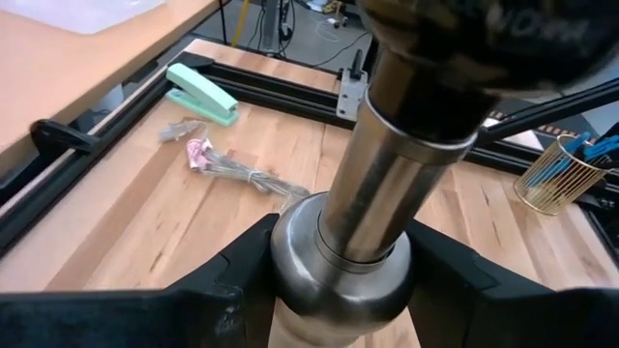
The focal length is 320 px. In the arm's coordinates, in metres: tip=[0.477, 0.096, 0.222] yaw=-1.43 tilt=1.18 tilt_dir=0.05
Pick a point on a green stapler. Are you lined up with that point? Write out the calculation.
Green stapler: at (201, 94)
Going straight down, the gripper lands: below the picture
Offset right in the picture ≈ -0.130 m
Offset up in the picture ≈ 0.313 m
Picture right, in the arm's axes = (cos(yaw), sin(yaw)) = (cos(-1.43), sin(-1.43)) = (0.140, -0.990)
Picture up, in the arm's axes = (-sin(yaw), cos(yaw)) = (0.990, 0.140)
Move = offset right * picture right + offset up * picture up = -0.130 * (0.140, -0.990) + 0.313 * (0.990, 0.140) = (0.292, 0.173) m
Target = tip + move = (0.477, 0.096) + (0.292, 0.173) = (0.769, 0.269) m
Distance to move = sqrt(0.292^2 + 0.173^2) = 0.339 m
Lined up (within 0.02 m)? 0.339 >= 0.02, so no
